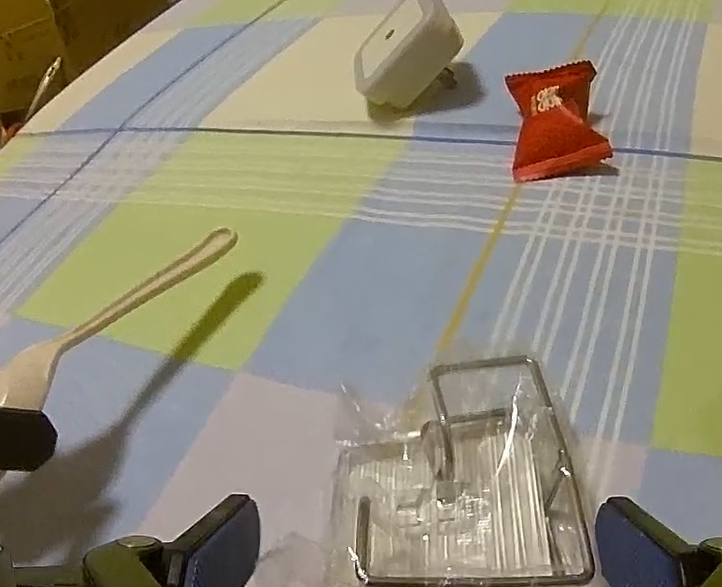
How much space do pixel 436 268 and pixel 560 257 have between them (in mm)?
49

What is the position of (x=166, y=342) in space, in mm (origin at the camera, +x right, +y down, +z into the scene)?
(-79, 19, 277)

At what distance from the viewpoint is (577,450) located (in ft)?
0.649

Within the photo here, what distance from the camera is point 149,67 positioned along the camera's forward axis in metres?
0.538

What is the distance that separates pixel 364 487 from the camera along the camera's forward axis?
200 mm

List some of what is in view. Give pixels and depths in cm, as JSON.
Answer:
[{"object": "spoon", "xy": [28, 374], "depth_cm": 20.8}]

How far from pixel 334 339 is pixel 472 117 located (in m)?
0.168

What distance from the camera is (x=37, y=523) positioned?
218 millimetres

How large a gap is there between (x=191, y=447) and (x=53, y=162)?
1.004 feet

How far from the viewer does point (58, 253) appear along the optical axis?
35.5cm

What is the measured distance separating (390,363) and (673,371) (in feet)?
0.318

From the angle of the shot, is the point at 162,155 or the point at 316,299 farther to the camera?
the point at 162,155

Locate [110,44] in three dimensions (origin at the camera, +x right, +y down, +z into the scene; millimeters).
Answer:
(-501, -494, 1265)

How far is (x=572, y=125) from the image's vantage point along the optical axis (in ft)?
0.999

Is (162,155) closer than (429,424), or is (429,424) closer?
(429,424)

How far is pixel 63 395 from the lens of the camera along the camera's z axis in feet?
0.872

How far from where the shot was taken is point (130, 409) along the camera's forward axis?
9.92 inches

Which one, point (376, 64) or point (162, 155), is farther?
point (162, 155)
